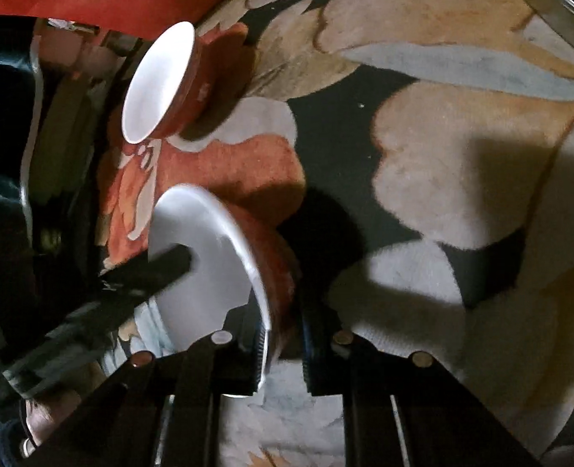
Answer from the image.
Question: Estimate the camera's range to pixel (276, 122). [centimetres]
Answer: 15.2 cm.

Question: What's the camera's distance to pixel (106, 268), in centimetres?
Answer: 31.6 cm.

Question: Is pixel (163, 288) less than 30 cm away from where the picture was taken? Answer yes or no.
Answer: Yes.

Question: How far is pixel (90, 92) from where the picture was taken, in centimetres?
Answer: 33.2 cm.

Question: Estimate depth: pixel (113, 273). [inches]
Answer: 5.9 in.

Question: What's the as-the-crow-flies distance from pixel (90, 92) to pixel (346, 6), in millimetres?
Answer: 476 mm.

